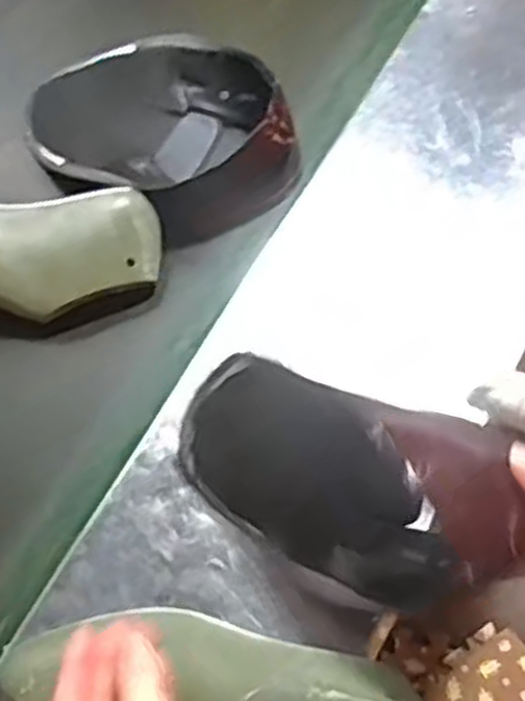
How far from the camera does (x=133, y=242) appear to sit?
2.323ft

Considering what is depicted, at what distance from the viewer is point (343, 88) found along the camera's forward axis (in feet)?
2.796

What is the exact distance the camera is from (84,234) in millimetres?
694

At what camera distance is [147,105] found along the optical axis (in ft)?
2.761

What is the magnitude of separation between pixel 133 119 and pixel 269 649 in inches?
21.61

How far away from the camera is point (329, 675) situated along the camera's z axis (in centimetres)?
47.9

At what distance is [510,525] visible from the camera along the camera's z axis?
431 millimetres

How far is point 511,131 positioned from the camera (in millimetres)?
764

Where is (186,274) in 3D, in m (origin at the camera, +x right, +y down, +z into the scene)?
(-0.068, -0.066, 0.772)

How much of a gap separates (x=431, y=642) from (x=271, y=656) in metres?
0.924

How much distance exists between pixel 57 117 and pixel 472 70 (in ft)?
1.288

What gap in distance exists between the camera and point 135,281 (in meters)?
0.713

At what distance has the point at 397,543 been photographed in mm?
515

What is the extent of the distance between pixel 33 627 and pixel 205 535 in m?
0.135

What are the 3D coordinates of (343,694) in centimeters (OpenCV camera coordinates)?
(4.7, 20.2, 45.9)

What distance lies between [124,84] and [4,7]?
0.283 m

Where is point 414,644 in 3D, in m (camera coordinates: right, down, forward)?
(0.254, 0.494, 1.314)

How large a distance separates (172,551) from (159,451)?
77 mm
